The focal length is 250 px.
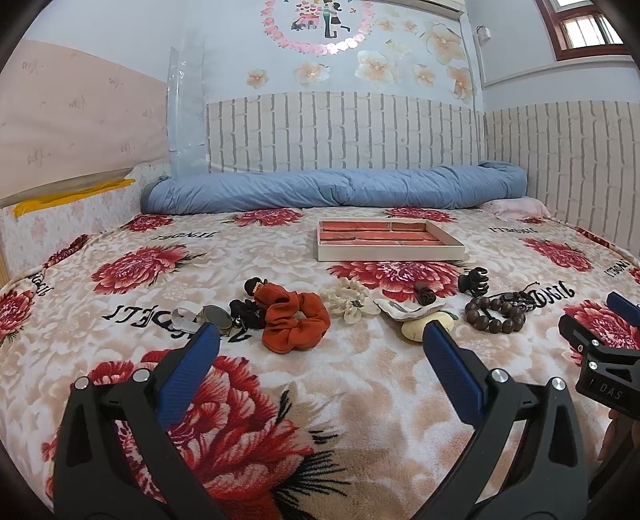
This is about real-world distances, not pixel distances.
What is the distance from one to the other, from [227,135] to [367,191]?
921 millimetres

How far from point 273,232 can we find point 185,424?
1.887 ft

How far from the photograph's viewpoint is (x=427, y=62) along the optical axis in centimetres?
113.0

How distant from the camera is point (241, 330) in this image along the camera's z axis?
292mm

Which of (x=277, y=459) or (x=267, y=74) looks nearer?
(x=277, y=459)

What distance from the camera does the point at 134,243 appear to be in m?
0.65

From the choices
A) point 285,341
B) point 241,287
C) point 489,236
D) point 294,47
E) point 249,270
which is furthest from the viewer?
point 294,47

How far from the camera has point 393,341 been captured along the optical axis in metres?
0.27

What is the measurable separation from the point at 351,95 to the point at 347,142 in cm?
30.5

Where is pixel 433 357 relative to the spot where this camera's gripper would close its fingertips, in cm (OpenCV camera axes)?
(5.2, 1.1, -3.3)

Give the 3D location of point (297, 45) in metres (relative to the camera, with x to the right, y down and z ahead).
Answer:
(-0.136, -1.265, 1.093)

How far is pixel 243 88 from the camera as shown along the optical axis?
1182 millimetres

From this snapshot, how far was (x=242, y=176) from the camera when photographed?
3.533ft

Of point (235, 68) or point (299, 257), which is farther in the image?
point (235, 68)

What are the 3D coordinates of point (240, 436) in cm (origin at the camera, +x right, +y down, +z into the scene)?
(-6.2, 14.0, 14.6)

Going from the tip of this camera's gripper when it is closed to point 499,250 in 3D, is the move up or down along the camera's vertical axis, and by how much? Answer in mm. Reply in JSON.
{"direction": "up", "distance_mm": 47}

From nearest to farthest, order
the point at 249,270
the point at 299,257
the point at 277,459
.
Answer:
1. the point at 277,459
2. the point at 249,270
3. the point at 299,257

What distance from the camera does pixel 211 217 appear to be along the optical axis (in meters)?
0.93

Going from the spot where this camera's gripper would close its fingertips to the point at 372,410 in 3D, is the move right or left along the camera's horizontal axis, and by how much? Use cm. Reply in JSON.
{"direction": "right", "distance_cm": 4.5}

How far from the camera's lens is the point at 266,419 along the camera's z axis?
0.17m

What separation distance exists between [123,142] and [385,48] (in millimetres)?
1560

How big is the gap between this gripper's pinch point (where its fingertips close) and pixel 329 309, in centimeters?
20.9

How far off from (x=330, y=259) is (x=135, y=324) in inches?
14.76

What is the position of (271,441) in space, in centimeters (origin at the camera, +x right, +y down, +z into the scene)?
(-3.6, 14.1, 14.5)

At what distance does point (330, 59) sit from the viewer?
113.6 centimetres

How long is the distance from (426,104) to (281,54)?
94.7 cm
